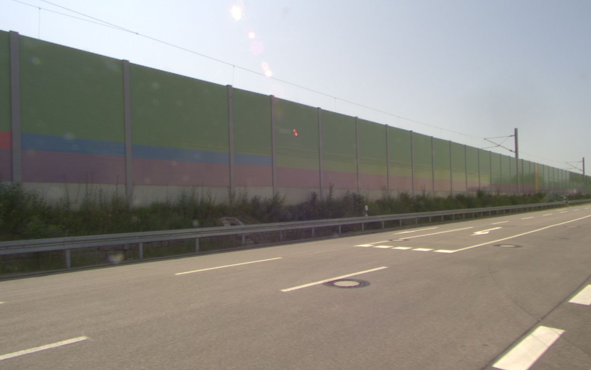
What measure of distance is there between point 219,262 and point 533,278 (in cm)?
720

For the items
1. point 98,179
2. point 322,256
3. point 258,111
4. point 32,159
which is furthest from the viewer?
point 258,111

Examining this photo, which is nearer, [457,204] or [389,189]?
[389,189]

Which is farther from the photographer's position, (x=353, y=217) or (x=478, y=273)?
(x=353, y=217)

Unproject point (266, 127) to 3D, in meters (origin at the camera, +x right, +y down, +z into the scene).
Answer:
(-1.46, -2.81, 21.27)

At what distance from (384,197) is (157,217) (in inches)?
685

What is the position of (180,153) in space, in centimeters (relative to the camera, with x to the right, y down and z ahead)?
(-481, -124, 1771)

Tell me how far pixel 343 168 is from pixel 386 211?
14.6ft

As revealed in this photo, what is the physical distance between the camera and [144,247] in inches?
572

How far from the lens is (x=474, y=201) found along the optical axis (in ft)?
120

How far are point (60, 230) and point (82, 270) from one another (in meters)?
2.95

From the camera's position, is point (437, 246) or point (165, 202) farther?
point (165, 202)

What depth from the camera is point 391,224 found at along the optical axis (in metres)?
24.5

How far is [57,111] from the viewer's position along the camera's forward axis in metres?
14.5

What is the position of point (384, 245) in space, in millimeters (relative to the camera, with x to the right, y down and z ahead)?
(3008, 1941, 13539)

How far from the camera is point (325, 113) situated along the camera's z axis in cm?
2476

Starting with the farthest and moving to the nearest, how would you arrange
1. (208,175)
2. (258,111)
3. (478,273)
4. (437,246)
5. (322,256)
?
(258,111)
(208,175)
(437,246)
(322,256)
(478,273)

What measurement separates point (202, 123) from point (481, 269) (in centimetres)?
1359

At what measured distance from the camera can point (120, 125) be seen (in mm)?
15998

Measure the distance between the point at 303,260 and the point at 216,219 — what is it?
8.03m

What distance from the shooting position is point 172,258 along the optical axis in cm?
1296

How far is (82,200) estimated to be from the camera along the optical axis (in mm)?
14890

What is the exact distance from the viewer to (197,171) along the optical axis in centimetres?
1826
